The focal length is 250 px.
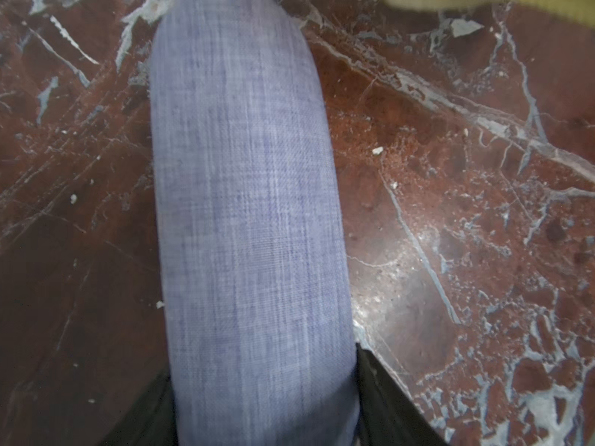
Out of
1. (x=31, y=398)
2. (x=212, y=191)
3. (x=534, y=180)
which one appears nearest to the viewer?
(x=212, y=191)

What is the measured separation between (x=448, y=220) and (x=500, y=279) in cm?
3.4

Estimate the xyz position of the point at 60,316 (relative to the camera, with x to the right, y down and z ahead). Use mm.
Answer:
(-101, 37, 97)

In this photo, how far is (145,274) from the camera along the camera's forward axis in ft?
0.340

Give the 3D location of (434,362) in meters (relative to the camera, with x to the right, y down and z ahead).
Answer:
(0.059, 0.057, 0.116)

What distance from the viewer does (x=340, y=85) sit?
4.89 inches

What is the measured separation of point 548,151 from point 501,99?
33 mm

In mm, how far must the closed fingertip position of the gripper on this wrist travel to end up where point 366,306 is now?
46

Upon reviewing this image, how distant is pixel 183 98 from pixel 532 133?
0.162m

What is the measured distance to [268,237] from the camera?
0.239 feet

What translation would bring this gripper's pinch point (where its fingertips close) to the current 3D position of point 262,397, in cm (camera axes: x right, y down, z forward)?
(-0.1, -0.4, -2.5)

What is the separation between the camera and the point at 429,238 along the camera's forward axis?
0.122 meters

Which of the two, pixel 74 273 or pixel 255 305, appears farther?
pixel 74 273

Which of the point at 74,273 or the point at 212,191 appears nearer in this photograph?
the point at 212,191

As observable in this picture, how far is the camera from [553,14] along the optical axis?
0.472 feet

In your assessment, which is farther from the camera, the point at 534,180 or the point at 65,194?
the point at 534,180

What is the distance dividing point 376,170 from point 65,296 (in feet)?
0.485

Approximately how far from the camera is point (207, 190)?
6.8cm

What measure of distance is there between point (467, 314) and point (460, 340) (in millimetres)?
11

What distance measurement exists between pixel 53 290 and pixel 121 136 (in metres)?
0.069

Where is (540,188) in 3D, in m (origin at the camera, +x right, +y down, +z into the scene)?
(0.116, -0.016, 0.132)

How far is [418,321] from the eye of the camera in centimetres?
11.7

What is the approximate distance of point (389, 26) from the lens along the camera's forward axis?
131mm

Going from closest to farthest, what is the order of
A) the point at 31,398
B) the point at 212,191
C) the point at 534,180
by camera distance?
the point at 212,191
the point at 31,398
the point at 534,180

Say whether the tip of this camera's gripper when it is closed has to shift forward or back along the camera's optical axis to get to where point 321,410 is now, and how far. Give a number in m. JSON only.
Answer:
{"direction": "back", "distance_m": 0.019}

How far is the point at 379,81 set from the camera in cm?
12.7

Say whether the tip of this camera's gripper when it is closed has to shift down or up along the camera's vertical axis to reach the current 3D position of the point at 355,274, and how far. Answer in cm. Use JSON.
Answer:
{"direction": "up", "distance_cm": 2.8}
